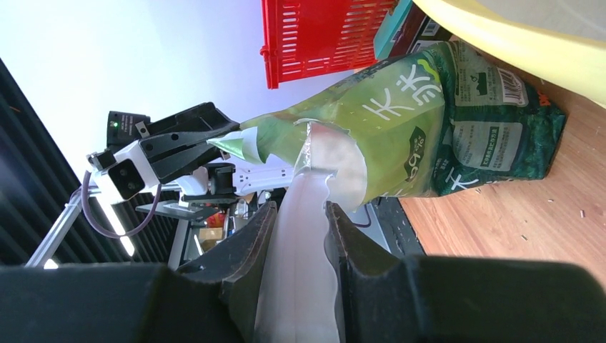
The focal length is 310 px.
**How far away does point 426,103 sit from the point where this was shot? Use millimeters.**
Looks like 258 millimeters.

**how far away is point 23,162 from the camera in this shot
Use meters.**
I'd estimate 2.18 meters.

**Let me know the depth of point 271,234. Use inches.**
It's about 5 inches away.

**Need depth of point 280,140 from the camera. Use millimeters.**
Roughly 257 millimeters.

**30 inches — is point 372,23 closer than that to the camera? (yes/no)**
Yes.

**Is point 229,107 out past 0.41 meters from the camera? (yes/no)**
Yes.

